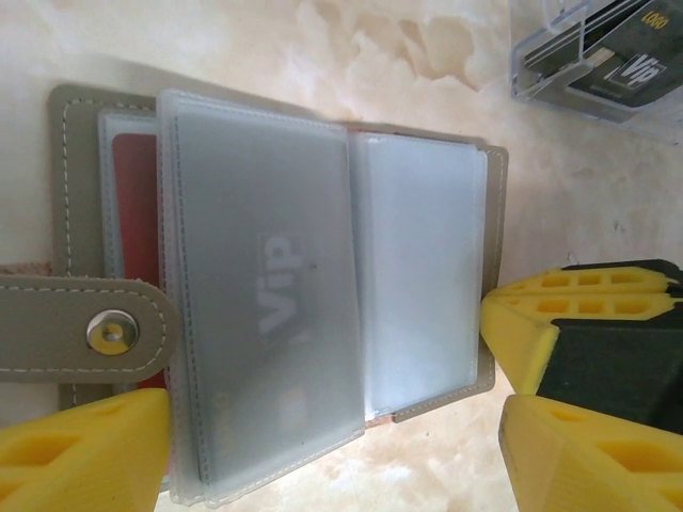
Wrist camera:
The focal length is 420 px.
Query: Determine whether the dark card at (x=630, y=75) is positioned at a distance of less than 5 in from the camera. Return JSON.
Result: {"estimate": false}
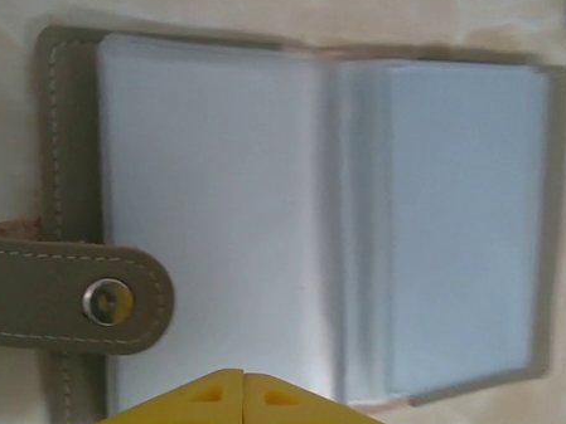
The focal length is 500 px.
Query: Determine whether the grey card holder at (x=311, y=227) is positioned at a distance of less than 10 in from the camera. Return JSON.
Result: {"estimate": true}
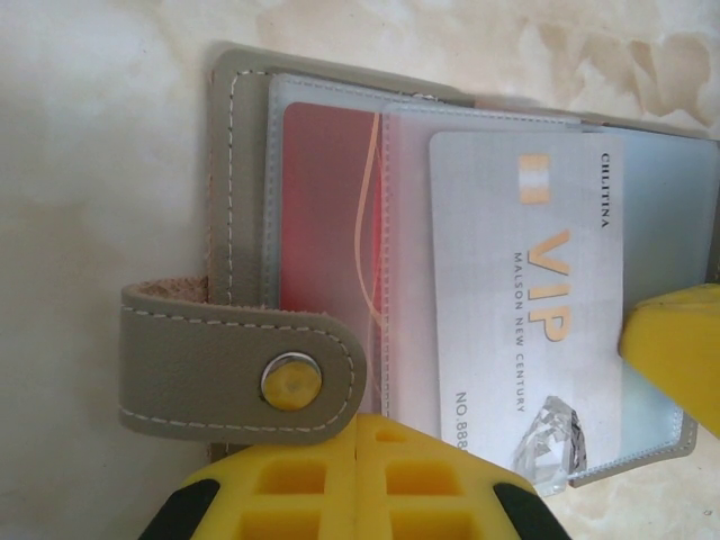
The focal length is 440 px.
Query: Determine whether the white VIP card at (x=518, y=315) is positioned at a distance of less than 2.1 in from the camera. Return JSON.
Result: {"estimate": false}
